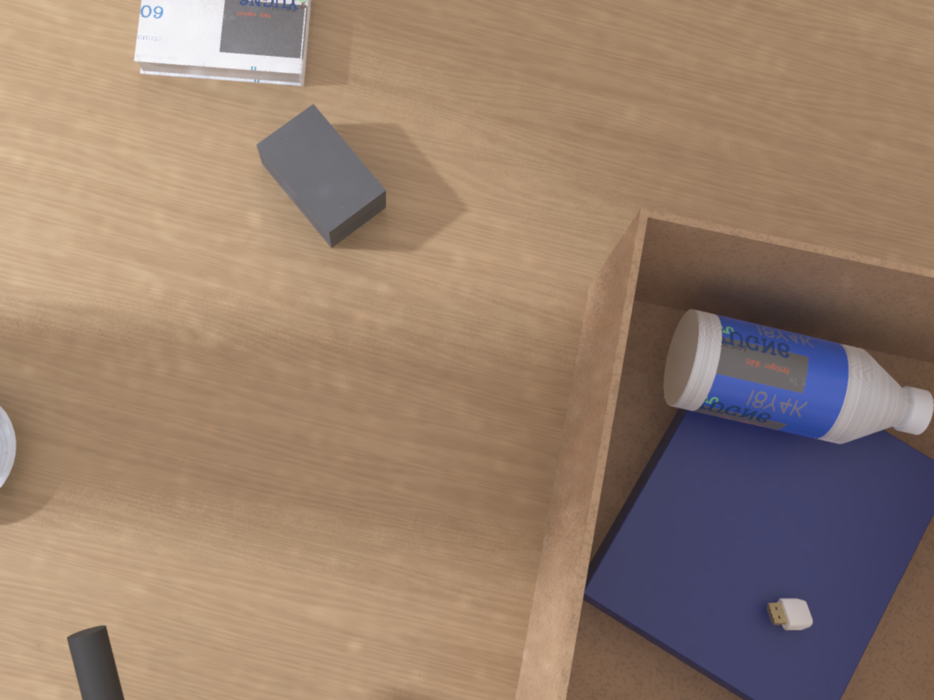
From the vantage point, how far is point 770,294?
738mm

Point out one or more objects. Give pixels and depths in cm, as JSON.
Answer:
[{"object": "block", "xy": [322, 175], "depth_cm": 78.0}]

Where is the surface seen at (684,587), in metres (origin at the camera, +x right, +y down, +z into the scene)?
(0.142, 0.156, 0.732)

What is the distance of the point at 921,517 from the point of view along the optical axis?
0.752 metres

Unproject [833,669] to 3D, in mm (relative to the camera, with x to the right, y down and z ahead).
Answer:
(239, 208, 727)

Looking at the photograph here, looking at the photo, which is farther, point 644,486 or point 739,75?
point 739,75

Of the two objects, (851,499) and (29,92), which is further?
(29,92)

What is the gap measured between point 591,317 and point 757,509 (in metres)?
0.170

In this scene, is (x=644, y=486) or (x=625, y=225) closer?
(x=644, y=486)

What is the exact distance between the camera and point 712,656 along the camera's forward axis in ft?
2.374

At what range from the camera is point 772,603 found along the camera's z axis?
72.3cm

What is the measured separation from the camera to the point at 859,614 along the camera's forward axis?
736 millimetres

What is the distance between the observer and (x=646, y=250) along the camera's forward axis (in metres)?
0.702

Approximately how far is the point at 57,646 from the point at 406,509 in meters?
0.246

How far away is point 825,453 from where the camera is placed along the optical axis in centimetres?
75.7

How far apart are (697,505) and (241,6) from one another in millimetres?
483

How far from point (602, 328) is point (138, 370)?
324mm

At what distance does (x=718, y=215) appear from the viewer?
832 mm
